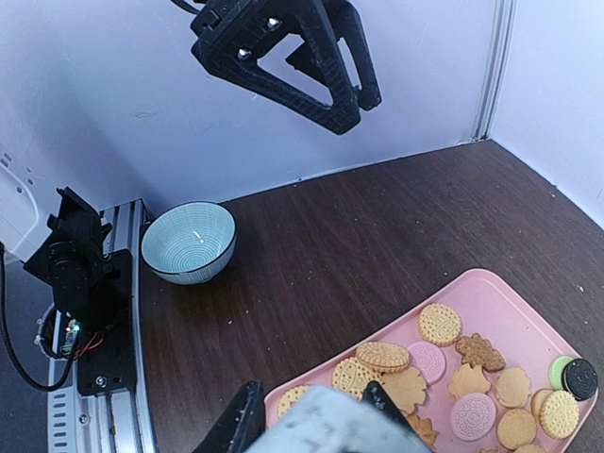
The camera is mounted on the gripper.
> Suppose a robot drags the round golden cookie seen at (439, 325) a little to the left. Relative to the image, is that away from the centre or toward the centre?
toward the centre
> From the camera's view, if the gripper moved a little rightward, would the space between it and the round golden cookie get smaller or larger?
smaller
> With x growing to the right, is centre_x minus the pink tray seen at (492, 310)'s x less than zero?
yes
